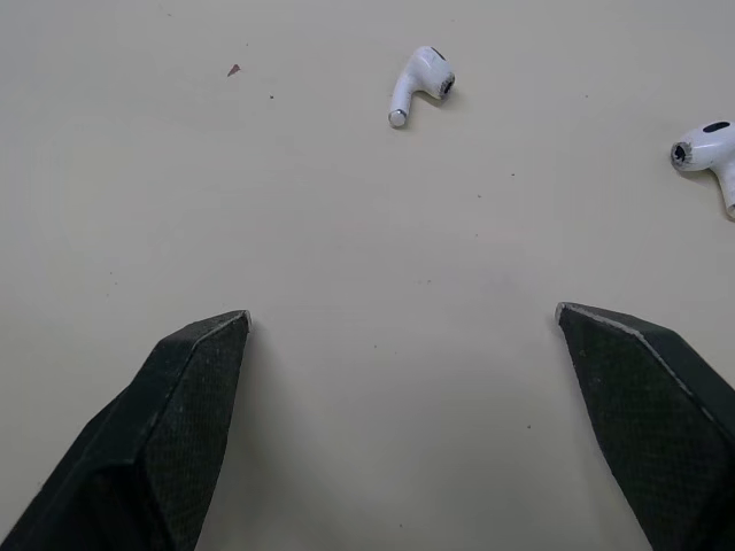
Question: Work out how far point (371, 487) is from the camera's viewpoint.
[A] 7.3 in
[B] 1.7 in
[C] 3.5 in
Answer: [C] 3.5 in

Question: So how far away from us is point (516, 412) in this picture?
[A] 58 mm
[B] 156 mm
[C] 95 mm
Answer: [C] 95 mm

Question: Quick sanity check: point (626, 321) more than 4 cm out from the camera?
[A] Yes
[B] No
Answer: [A] Yes

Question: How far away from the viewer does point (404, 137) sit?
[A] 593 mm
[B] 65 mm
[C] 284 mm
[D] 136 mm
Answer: [D] 136 mm

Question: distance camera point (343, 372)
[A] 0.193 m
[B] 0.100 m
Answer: [B] 0.100 m

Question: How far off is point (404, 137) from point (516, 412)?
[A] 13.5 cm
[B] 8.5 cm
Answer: [B] 8.5 cm

